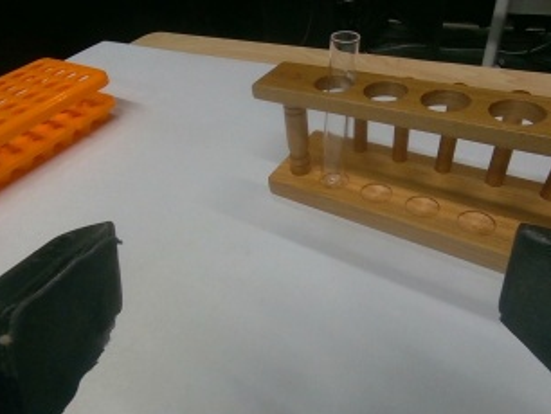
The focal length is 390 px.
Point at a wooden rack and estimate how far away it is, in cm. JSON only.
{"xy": [449, 204], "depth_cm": 23.4}
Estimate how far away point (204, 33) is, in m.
1.562
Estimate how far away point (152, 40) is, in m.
0.645
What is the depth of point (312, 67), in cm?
23.5
